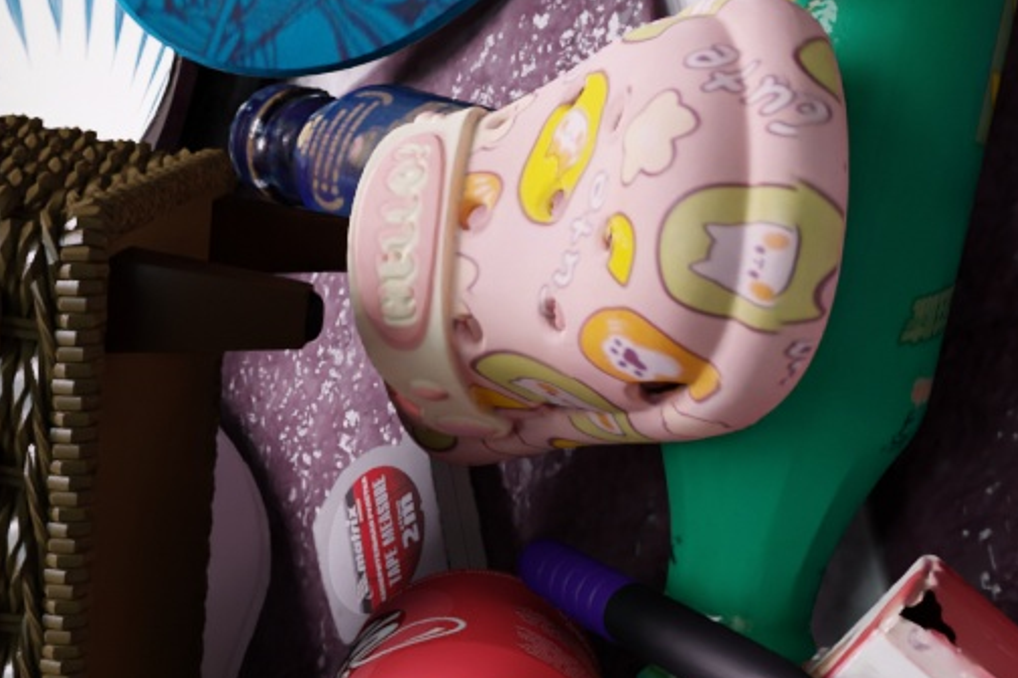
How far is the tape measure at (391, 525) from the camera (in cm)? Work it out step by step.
Opposite edges: (316, 564), (471, 476)
Real size ~ 5.6 cm
Apparent size = sqrt((471 - 316)**2 + (564 - 476)**2) = 178 px
Focal length ~ 1850 px
Distance = focal length * real size / apparent size = 1850 * 5.6 / 178 = 58.2 cm
